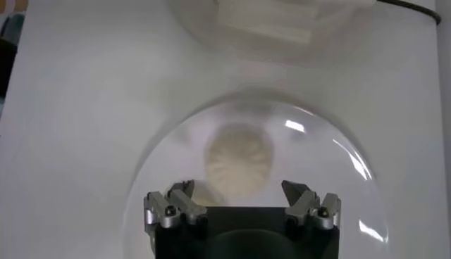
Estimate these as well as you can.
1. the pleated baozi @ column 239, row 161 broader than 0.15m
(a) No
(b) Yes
(a) No
